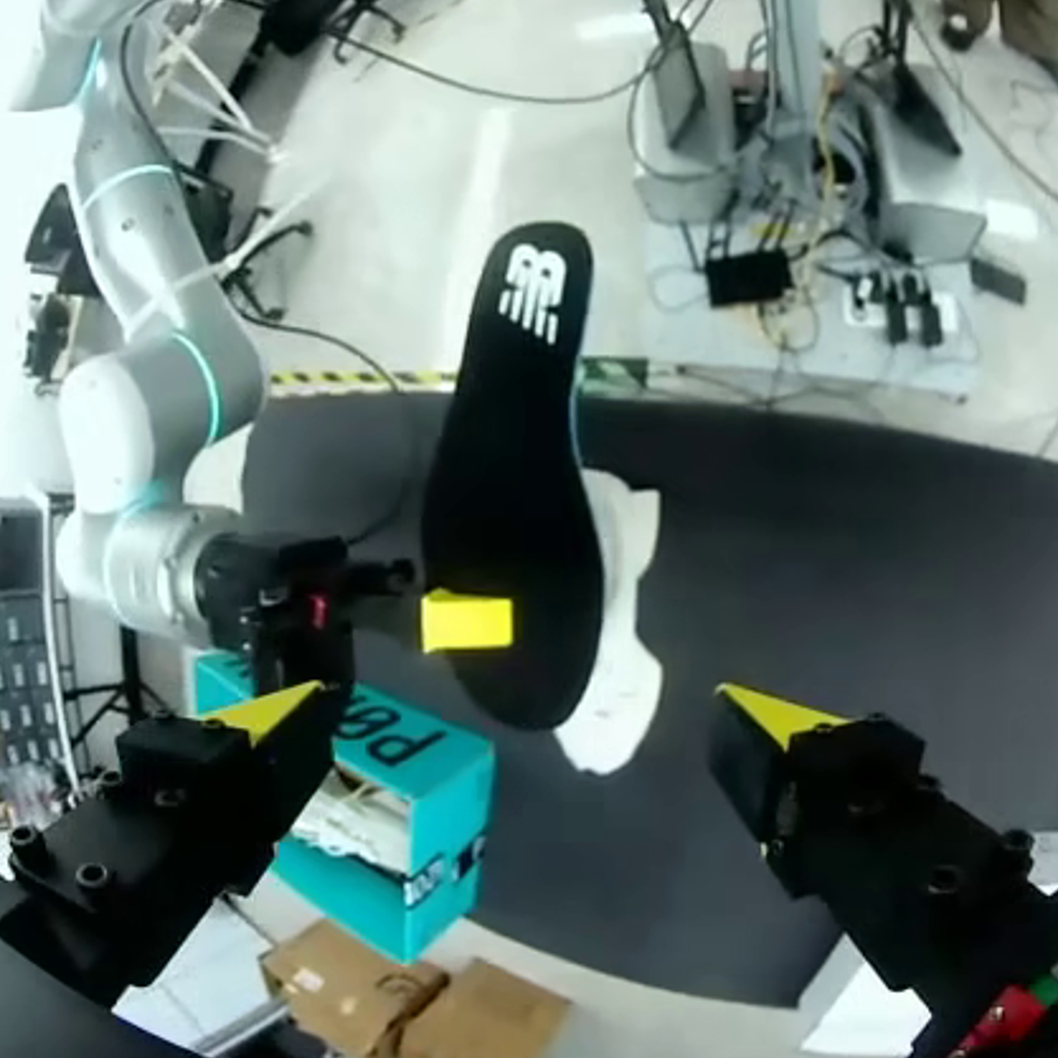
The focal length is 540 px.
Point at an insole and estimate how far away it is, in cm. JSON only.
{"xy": [508, 529], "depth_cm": 24.0}
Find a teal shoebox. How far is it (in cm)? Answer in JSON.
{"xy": [430, 762], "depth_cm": 50.1}
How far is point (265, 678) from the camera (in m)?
0.242
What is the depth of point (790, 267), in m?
1.003
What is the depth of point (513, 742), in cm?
55.9
